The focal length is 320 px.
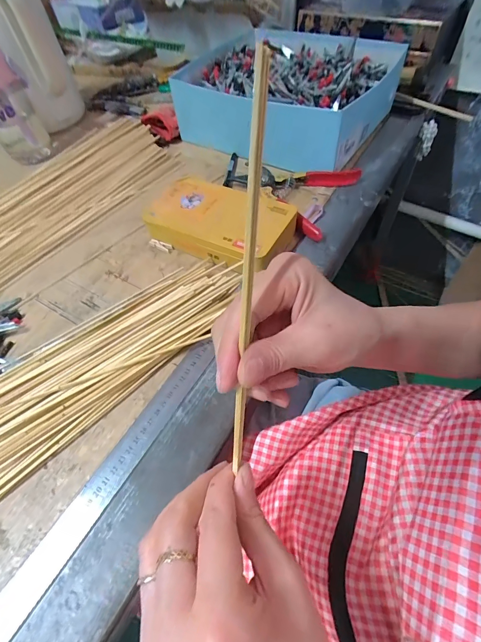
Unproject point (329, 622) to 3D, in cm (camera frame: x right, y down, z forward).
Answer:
(7.2, 24.2, 25.7)

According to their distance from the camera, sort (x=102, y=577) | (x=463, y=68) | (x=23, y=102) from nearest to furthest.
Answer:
(x=102, y=577), (x=23, y=102), (x=463, y=68)

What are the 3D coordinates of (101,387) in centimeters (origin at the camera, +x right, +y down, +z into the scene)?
(-13.6, 6.5, 31.3)

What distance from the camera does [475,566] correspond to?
0.172 metres

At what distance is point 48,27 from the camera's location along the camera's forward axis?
0.548m

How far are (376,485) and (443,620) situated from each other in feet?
0.400

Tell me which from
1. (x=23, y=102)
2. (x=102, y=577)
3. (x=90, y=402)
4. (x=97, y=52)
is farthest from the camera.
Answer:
(x=97, y=52)

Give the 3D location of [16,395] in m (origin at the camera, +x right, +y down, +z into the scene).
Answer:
(-0.215, 0.072, 0.307)

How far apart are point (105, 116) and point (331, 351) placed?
0.745 metres

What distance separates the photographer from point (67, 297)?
0.402 metres

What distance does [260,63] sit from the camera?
0.445 ft

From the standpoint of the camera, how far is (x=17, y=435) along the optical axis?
0.293 m

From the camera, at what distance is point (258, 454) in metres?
0.323

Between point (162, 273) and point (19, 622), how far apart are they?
33.9cm

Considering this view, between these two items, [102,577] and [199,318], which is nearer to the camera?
[102,577]

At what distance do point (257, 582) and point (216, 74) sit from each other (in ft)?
2.175

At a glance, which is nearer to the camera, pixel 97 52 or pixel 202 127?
pixel 202 127

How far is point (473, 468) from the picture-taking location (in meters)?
0.196

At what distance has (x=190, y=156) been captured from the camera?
0.562m

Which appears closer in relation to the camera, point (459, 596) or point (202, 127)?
point (459, 596)

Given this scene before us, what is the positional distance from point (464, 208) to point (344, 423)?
0.943 meters

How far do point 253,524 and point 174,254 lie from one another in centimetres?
34.3

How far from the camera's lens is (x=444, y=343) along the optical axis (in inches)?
10.34
